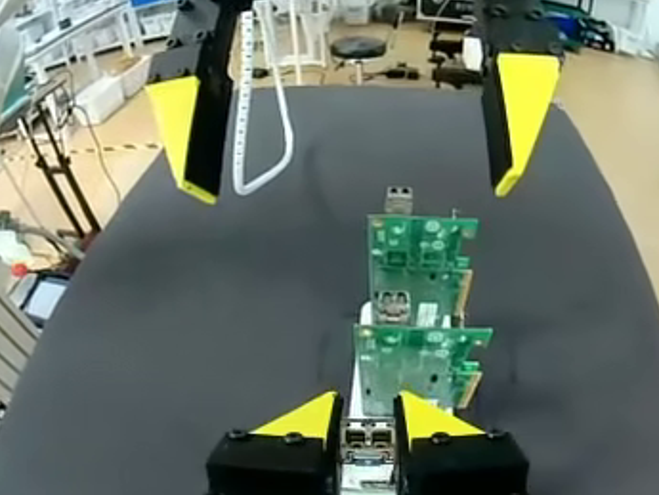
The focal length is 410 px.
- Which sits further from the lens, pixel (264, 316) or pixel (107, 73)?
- Pixel (107, 73)
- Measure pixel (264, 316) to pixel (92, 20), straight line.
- Approx. 3.39 m
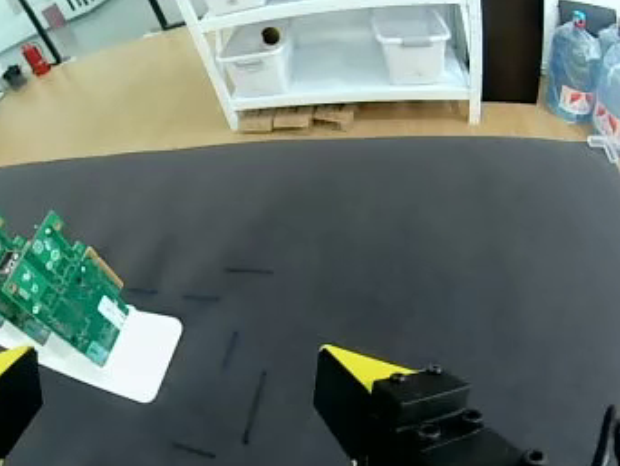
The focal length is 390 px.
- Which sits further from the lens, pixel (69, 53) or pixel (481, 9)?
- Pixel (69, 53)
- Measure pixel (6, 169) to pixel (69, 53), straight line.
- Approx. 3.93 m
